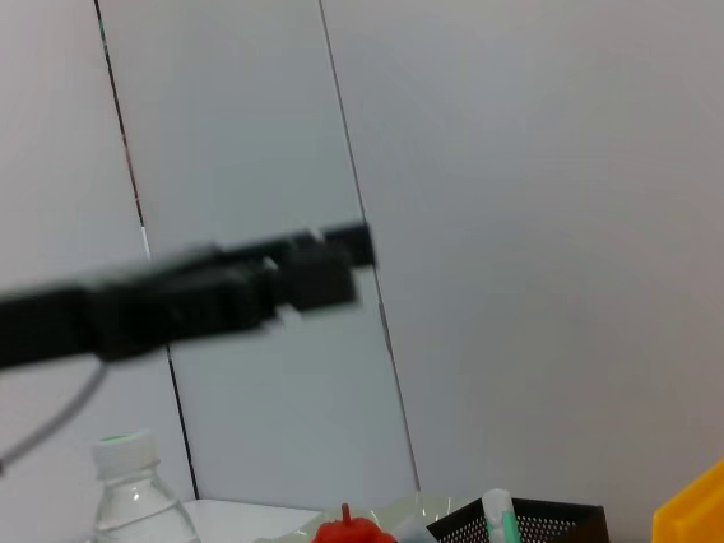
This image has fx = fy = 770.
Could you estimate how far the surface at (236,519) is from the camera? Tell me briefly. Somewhere near 87.3 cm.
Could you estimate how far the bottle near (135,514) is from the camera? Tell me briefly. Somewhere near 40.1 cm.
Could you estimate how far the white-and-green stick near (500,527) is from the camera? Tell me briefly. Somewhere near 37.6 cm.
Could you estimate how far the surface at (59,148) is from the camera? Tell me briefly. Somewhere near 94.3 cm.
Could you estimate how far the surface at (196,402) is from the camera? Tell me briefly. Somewhere near 98.0 cm.
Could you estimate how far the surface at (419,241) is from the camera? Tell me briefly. Somewhere near 67.3 cm.
